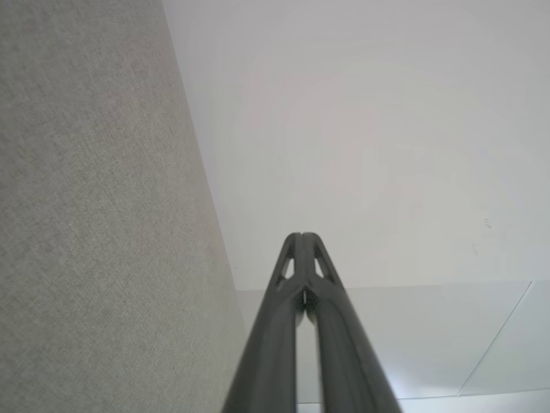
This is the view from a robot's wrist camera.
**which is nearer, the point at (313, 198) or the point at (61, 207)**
Closer: the point at (61, 207)

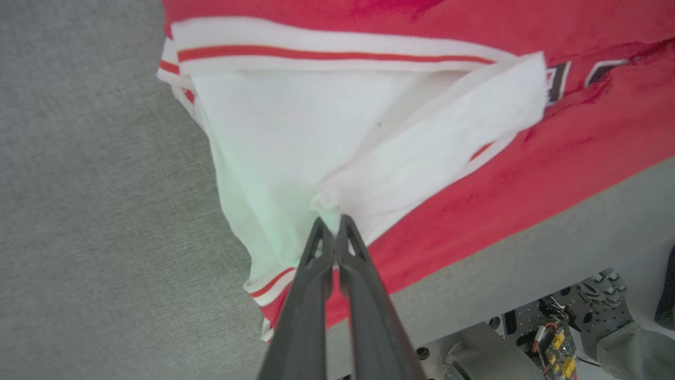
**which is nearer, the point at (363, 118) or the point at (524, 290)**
Closer: the point at (363, 118)

